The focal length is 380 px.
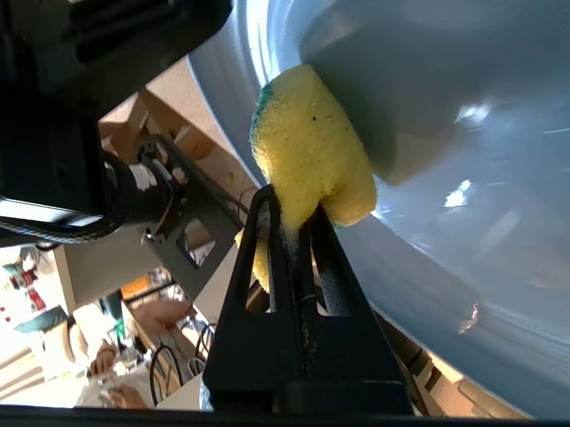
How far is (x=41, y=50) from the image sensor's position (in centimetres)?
13.1

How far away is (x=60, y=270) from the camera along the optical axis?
1410mm

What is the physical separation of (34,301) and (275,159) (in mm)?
1888

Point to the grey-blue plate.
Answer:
(491, 208)

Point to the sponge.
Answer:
(309, 148)

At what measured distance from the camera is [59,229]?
0.15 meters

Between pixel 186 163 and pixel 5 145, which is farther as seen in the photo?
pixel 186 163

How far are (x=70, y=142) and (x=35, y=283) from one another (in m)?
1.82

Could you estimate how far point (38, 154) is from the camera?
5.05 inches

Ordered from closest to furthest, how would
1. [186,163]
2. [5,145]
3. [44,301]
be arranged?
1. [5,145]
2. [186,163]
3. [44,301]

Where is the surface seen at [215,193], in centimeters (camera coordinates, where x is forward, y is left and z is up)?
(49.0, 9.1, 2.6)

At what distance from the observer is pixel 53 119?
5.37 inches

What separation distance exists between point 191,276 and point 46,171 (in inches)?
16.09

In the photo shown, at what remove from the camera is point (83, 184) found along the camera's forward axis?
14.2 cm

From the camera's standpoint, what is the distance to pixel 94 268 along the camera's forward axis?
5.074 feet

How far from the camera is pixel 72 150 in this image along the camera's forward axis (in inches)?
5.56

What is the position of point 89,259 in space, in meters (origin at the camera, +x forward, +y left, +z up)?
(1.517, 0.813, -0.191)

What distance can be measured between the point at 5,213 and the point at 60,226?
0.03m
